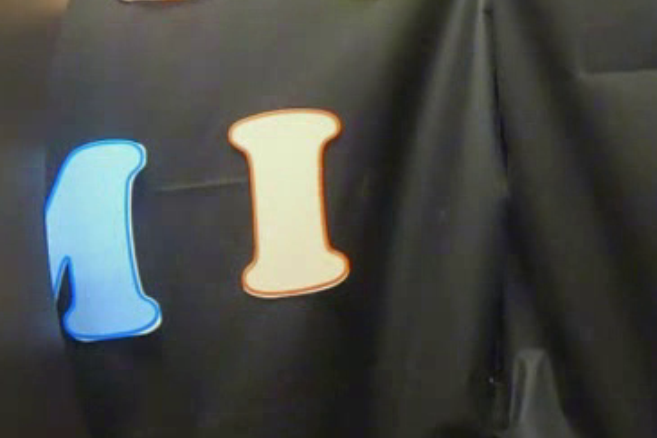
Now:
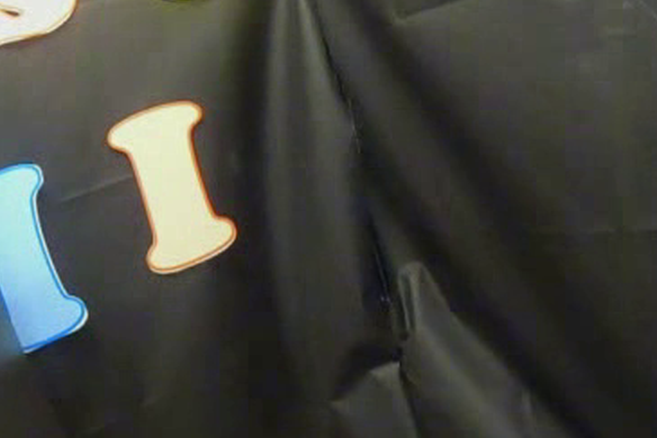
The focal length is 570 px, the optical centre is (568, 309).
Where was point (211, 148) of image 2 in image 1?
[342, 171]
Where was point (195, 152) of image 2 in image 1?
[323, 171]
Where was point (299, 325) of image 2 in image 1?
[392, 382]
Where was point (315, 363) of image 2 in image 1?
[400, 428]
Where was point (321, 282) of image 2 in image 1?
[428, 343]
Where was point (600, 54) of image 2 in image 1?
out of view
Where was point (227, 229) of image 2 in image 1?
[340, 265]
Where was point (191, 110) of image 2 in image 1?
[329, 123]
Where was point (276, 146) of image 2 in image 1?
[415, 186]
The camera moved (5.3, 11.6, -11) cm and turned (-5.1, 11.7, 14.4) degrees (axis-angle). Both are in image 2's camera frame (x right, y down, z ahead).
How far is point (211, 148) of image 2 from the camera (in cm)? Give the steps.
Match in image 1: (342, 171)
Lens distortion: too large to triangulate
Depth: about 79.3 cm
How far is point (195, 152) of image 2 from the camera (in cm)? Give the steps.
Match in image 1: (323, 171)
Lens distortion: too large to triangulate
Depth: about 77.1 cm
